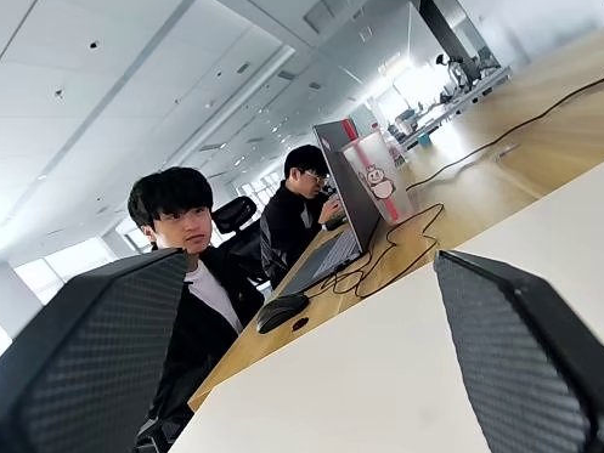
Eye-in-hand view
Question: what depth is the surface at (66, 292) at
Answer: 6.7 centimetres

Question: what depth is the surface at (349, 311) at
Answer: 48.1 centimetres

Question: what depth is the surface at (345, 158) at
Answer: 70.3 centimetres

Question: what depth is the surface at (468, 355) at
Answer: 8.2 centimetres

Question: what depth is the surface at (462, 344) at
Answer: 8.6 centimetres

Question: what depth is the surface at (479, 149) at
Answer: 77.0 centimetres

